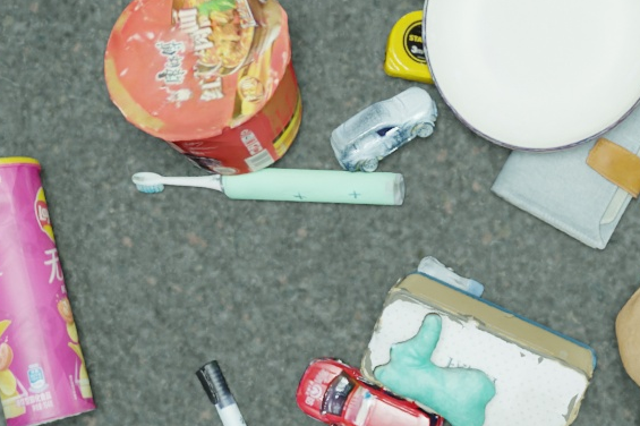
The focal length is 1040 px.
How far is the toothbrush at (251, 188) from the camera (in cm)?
84.5
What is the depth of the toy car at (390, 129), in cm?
82.8
